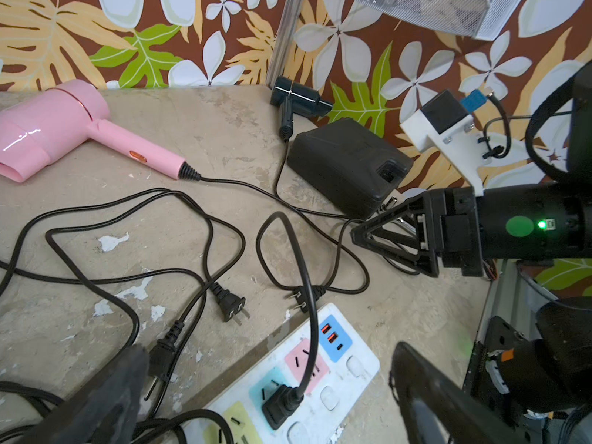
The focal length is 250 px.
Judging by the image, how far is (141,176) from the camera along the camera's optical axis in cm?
34.0

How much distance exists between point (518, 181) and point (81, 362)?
0.710 m

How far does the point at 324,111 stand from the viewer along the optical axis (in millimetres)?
665

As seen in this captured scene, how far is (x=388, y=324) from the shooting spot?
1.136 ft

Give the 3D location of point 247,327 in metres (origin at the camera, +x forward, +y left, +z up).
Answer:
(0.269, 0.054, -0.107)

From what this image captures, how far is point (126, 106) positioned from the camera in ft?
1.411

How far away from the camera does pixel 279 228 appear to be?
38.1 cm

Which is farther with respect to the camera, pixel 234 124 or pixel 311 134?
pixel 234 124

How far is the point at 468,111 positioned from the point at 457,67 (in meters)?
0.359

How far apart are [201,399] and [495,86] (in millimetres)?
647

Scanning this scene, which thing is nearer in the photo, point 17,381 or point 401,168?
point 17,381

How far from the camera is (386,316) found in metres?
0.353

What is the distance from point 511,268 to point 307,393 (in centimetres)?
54.5

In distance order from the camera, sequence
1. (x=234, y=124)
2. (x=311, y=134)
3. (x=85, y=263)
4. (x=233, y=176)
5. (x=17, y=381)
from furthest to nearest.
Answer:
(x=234, y=124)
(x=311, y=134)
(x=233, y=176)
(x=85, y=263)
(x=17, y=381)

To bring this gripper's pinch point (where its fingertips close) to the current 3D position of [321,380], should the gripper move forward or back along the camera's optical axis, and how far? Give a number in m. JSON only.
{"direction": "forward", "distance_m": 0.141}

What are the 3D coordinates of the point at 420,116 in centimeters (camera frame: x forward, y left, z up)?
(24.2, -11.4, 9.2)

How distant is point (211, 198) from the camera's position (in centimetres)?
36.6

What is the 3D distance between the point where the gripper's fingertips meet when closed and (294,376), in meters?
0.157

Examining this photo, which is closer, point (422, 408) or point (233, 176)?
point (422, 408)

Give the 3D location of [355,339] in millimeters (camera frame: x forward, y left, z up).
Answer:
(278, -62, -118)

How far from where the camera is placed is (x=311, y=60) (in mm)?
708

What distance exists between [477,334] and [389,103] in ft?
1.561

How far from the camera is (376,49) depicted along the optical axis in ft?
1.951

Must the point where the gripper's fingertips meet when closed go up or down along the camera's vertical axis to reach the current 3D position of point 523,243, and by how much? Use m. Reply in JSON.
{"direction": "up", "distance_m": 0.034}

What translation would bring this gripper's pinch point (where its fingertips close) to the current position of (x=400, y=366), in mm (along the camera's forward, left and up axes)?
(1, -47, -1)

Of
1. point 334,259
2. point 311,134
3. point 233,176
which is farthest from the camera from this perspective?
point 311,134

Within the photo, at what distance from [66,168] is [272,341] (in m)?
0.336
